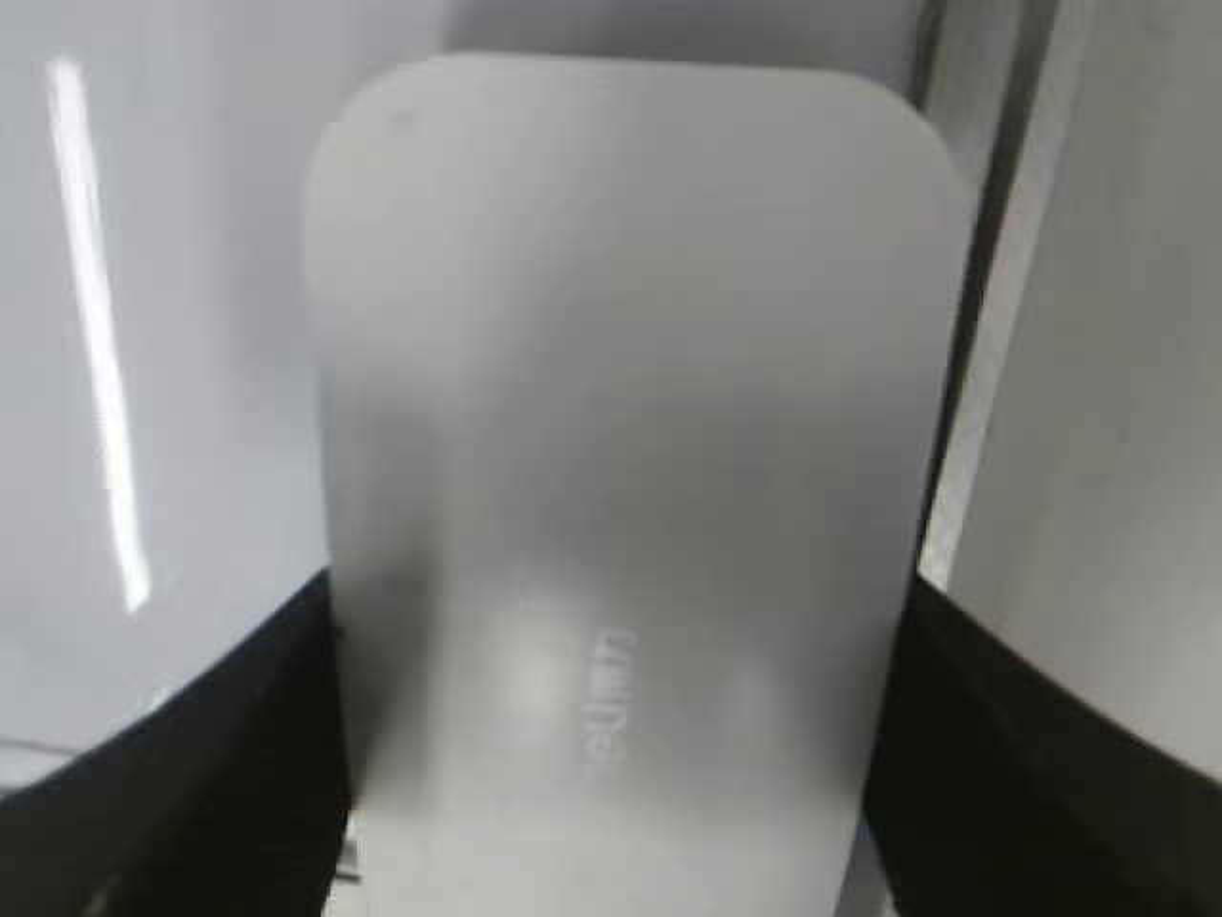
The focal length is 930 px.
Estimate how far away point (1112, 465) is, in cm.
13.6
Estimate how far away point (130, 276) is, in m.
0.136
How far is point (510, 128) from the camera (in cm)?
8.3
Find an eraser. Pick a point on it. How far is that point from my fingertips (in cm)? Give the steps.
Where the fingertips would meet: pixel (606, 620), depth ≈ 12.1 cm
Eraser: pixel (631, 383), depth ≈ 8.9 cm
Ahead = object depth − fingertip depth = 8.9 − 12.1 = -3.2 cm
Right of the fingertips ≈ 0.3 cm
Down from the fingertips ≈ -2.9 cm
Distance = √(ahead² + right² + down²) = √((-3.2)² + 0.3² + (-2.9)²) = 4.3 cm
